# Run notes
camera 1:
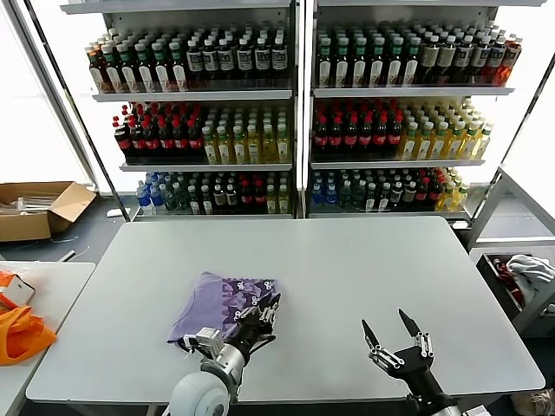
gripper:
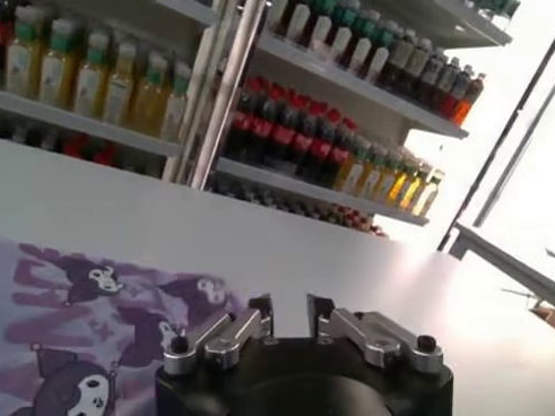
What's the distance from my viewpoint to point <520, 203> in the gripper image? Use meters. 2.488
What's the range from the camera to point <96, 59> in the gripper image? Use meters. 0.893
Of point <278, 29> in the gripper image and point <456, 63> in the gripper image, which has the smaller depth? point <278, 29> in the gripper image
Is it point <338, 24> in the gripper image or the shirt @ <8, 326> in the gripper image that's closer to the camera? shirt @ <8, 326> in the gripper image
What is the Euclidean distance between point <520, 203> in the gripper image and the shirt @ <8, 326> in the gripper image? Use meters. 2.881
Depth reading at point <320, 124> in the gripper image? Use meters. 1.170
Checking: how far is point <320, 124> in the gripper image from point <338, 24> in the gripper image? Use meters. 0.292
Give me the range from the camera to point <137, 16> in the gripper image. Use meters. 1.175
